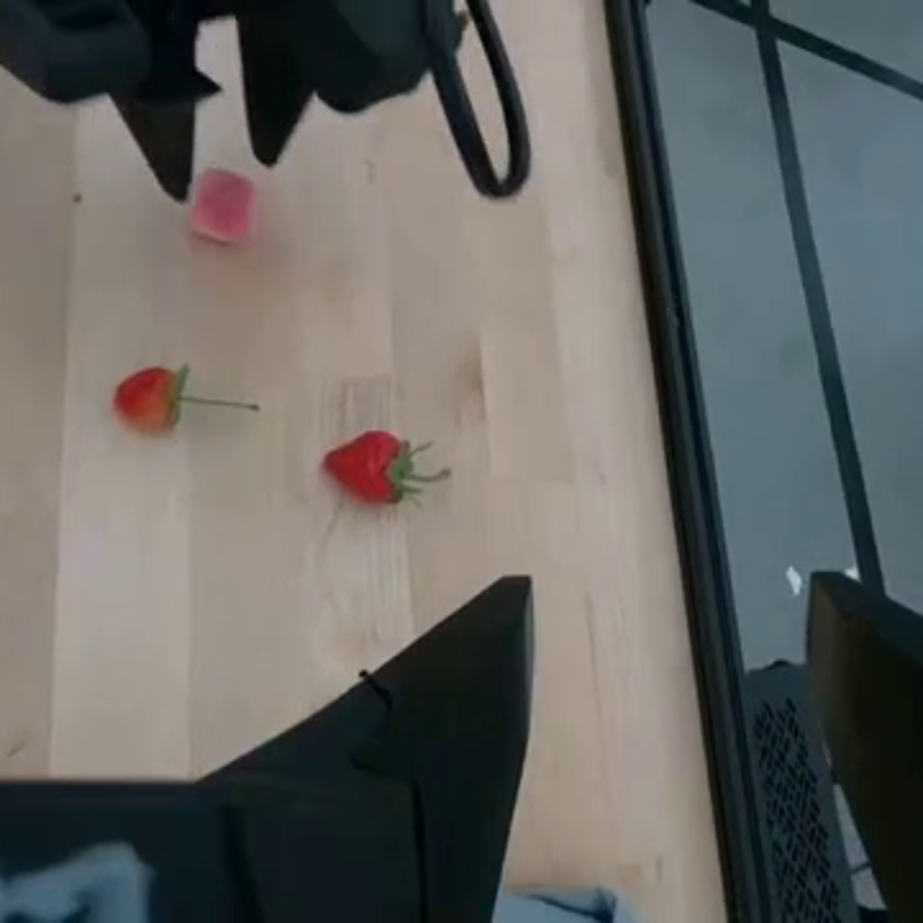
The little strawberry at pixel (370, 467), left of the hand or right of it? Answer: left
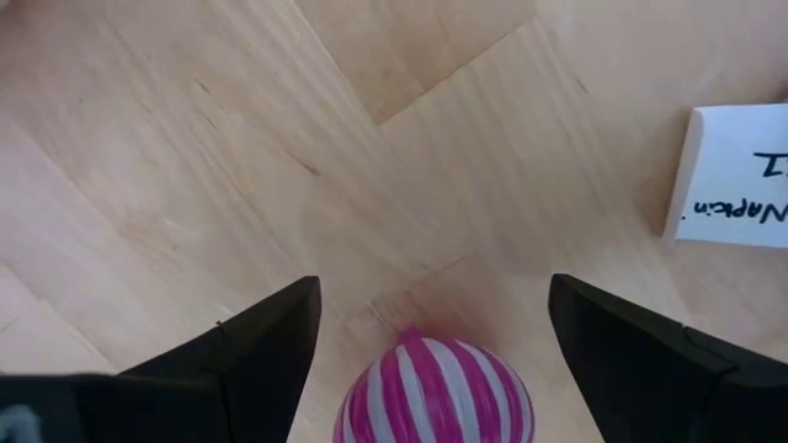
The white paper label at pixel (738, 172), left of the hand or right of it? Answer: right
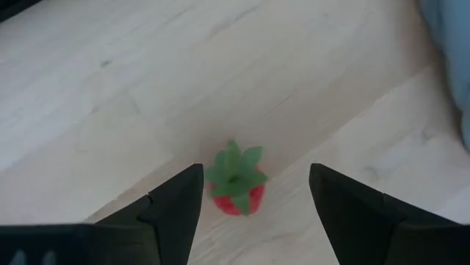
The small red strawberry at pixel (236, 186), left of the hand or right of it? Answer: left
